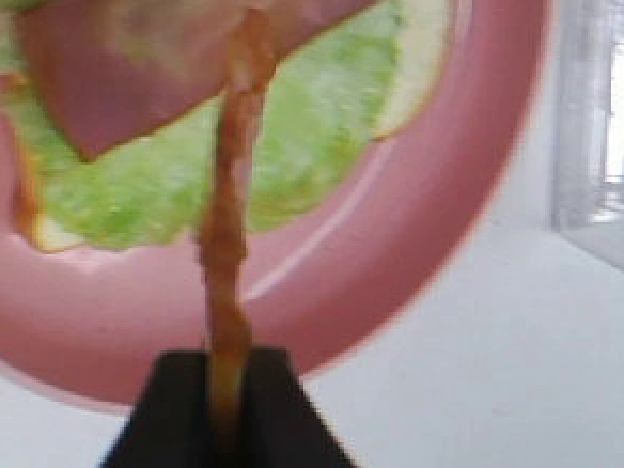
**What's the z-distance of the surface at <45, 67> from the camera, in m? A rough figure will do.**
I'd say 0.24 metres.

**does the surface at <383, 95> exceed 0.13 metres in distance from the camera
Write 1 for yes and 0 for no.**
1

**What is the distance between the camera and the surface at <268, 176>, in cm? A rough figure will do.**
29 centimetres or so.

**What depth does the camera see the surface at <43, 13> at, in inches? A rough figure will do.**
The camera is 9 inches from the surface at <43, 13>.

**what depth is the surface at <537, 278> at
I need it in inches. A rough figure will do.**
That's 16 inches.

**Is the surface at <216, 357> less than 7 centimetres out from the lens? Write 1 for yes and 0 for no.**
0

